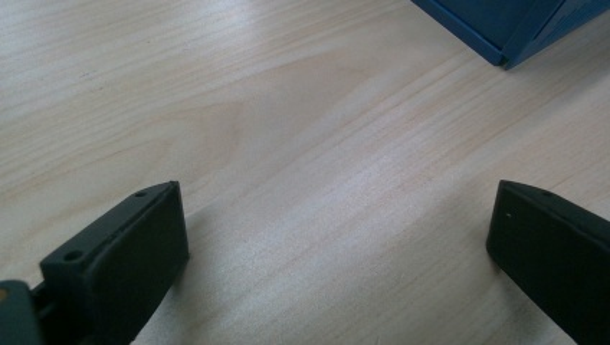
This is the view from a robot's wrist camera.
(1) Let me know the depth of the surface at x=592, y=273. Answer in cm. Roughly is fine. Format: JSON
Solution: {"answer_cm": 6}
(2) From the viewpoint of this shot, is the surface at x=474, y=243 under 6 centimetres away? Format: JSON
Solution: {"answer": false}
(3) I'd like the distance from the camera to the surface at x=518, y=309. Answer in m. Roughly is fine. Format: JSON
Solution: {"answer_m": 0.09}
